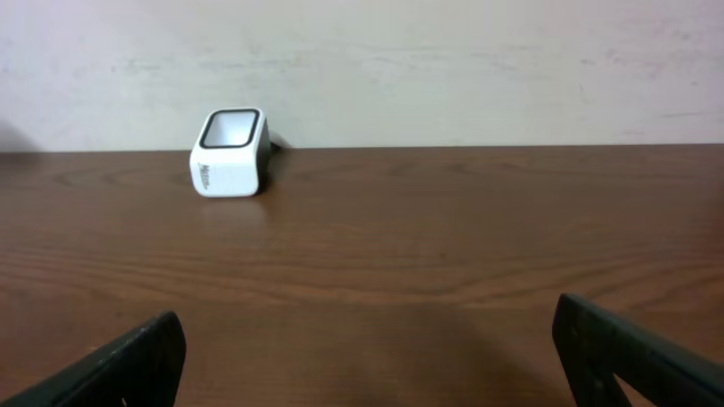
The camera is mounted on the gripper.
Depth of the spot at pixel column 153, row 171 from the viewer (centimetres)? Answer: 57.8 centimeters
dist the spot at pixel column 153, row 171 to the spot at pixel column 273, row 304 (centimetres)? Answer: 38.0 centimeters
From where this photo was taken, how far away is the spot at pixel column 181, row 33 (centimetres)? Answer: 54.9 centimeters
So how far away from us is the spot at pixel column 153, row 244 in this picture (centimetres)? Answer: 41.2 centimeters
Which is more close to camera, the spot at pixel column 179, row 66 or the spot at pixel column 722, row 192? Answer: The spot at pixel column 722, row 192
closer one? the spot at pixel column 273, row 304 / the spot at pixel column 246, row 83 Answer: The spot at pixel column 273, row 304
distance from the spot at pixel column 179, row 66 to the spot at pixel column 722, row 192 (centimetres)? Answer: 77.4 centimeters
